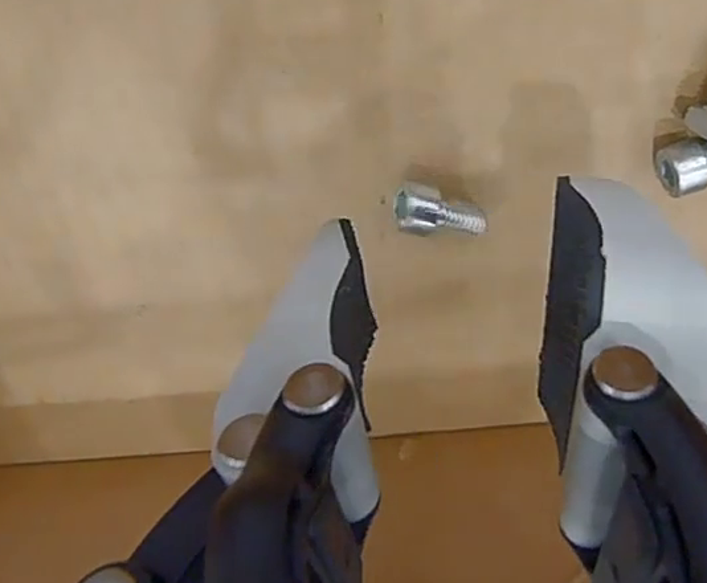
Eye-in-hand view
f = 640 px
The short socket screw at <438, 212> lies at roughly 5.8 in from the camera.
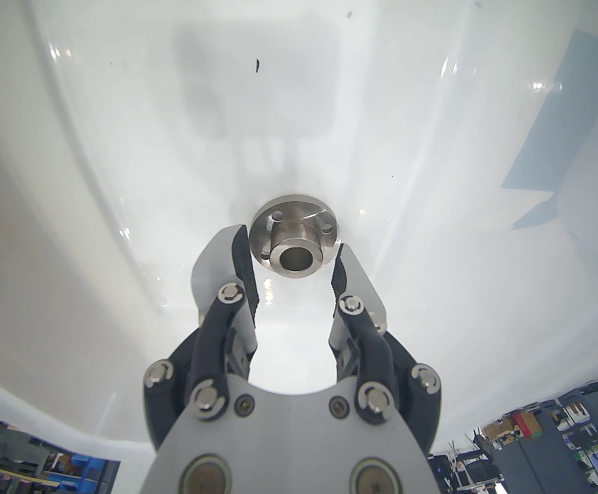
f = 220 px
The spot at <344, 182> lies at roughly 4.8 in from the camera.
